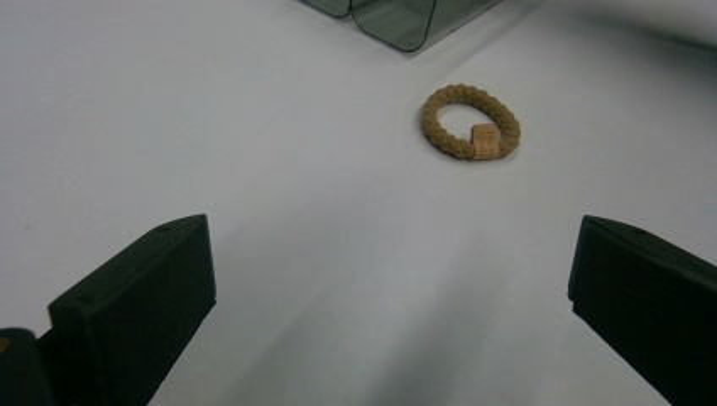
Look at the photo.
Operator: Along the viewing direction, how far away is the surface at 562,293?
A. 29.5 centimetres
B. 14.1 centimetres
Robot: B
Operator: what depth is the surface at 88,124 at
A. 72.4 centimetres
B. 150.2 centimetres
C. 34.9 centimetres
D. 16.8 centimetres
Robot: D
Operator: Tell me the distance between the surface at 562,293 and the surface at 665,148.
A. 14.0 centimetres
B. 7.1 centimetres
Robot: A
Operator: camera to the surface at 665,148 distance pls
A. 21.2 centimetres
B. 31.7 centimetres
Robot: A
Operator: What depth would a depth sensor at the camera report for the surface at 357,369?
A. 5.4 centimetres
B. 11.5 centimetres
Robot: B
